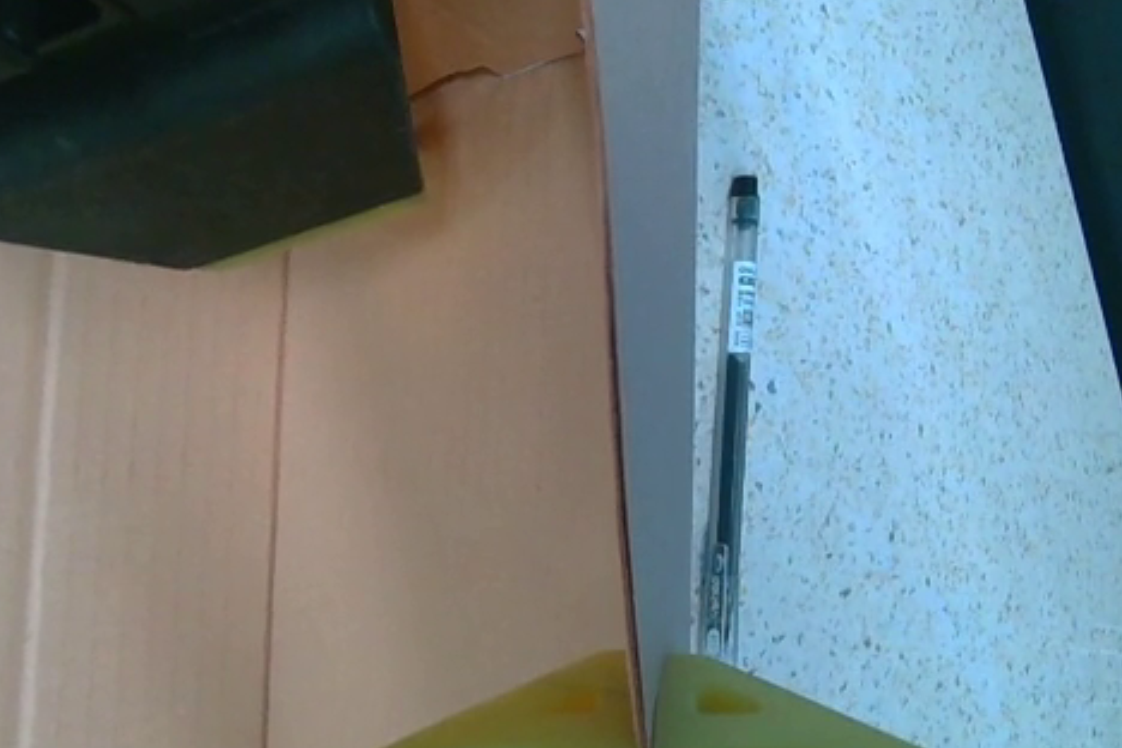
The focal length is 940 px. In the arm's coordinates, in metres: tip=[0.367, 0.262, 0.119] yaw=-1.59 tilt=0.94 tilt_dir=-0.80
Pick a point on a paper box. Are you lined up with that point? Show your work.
Paper box: at (442, 490)
Going straight down, the gripper lands at: (250, 611)
Error right in the picture ≈ 0.015 m
Error up in the picture ≈ 0.021 m
Picture right, in the arm's axes = (cos(yaw), sin(yaw)) = (cos(-1.59), sin(-1.59)) = (-0.019, -1.000)
Picture up, in the arm's axes = (-sin(yaw), cos(yaw)) = (1.000, -0.019)
Move = error right × picture right + error up × picture up = 0.015 × (-0.019, -1.000) + 0.021 × (1.000, -0.019) = (0.021, -0.015) m
Target = tip + move = (0.367, 0.262) + (0.021, -0.015) = (0.388, 0.247) m
Length of the move = √(0.021² + (-0.015)²) = 0.026 m
Lined up (within 0.02 m)? 0.026 ≥ 0.02, so no
